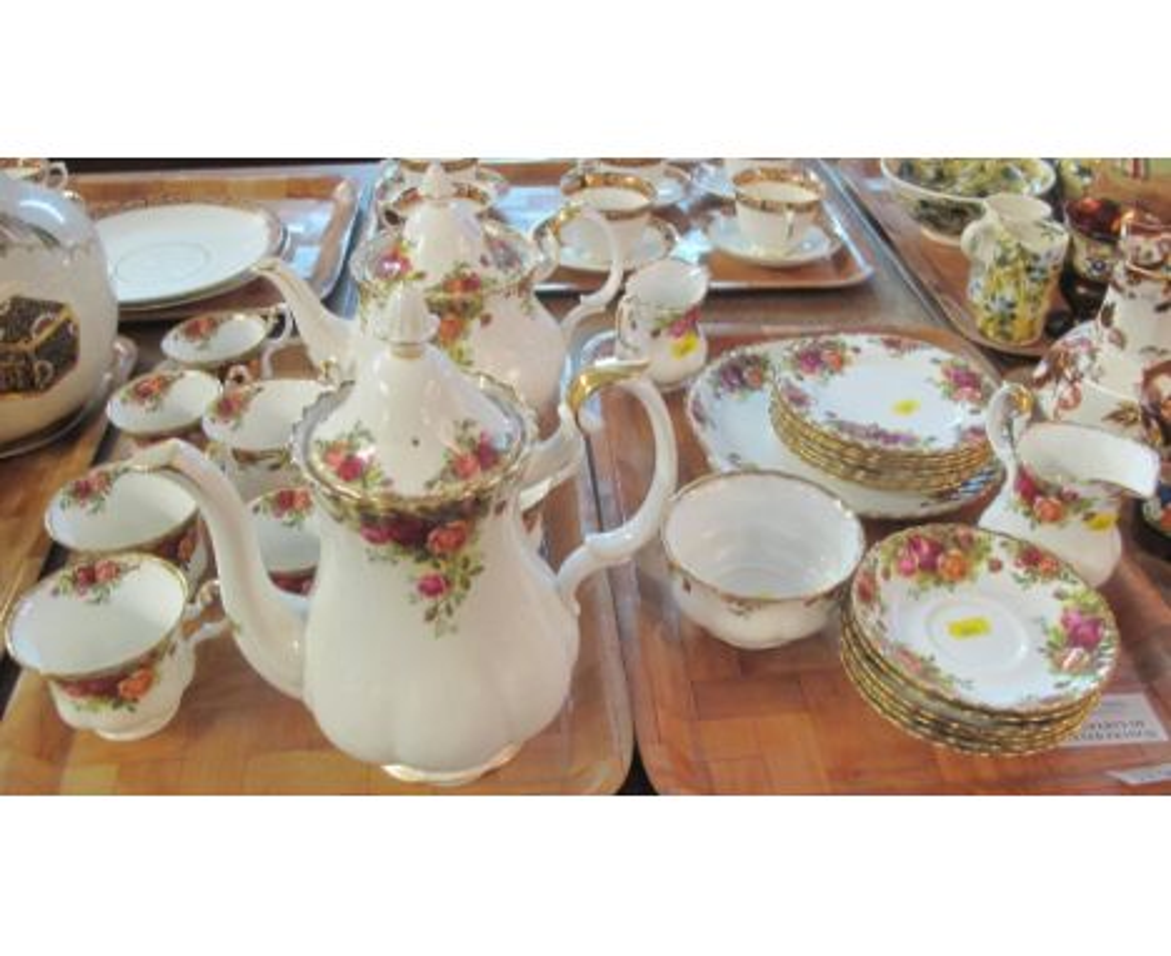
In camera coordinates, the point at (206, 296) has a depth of 1153mm.
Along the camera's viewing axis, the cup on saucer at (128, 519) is 921mm out.
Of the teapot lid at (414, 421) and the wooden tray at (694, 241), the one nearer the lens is the teapot lid.
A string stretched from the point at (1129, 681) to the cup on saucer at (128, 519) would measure 585mm.
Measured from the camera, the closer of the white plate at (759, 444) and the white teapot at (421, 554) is the white teapot.
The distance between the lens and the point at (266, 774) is 811mm.
